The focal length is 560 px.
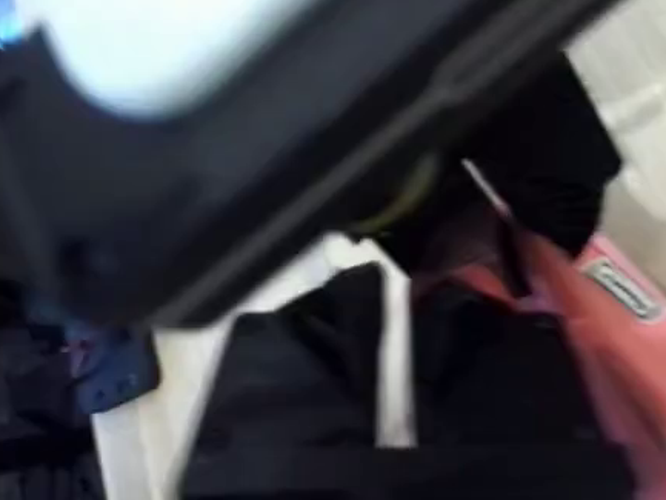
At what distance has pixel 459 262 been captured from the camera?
0.649 feet

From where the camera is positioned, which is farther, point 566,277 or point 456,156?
point 566,277

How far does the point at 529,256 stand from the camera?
0.225 metres

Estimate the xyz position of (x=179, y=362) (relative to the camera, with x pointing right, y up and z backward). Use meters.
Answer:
(-0.105, -0.077, -0.403)

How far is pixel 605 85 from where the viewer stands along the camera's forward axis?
0.291m

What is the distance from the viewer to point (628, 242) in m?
0.276

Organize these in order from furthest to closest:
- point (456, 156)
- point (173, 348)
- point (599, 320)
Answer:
1. point (173, 348)
2. point (599, 320)
3. point (456, 156)

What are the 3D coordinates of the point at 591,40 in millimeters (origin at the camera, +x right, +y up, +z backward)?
(143, 116, -297)

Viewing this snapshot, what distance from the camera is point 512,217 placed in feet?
0.722

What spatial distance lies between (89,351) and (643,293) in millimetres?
369

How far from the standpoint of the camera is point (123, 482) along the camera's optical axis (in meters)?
0.412

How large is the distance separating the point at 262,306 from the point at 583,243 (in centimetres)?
21.7

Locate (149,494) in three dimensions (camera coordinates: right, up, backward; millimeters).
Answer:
(-123, -166, -400)

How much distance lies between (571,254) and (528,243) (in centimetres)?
2.1

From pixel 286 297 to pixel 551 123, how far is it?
0.217m

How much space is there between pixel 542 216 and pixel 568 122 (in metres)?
0.038

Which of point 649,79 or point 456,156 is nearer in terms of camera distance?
point 456,156

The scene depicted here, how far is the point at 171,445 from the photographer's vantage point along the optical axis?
39.7 centimetres

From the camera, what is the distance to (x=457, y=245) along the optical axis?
196 millimetres

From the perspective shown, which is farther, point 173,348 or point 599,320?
point 173,348

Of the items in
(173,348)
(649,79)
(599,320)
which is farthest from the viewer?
(173,348)

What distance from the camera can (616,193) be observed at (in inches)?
11.08

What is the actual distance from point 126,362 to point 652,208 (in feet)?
1.148
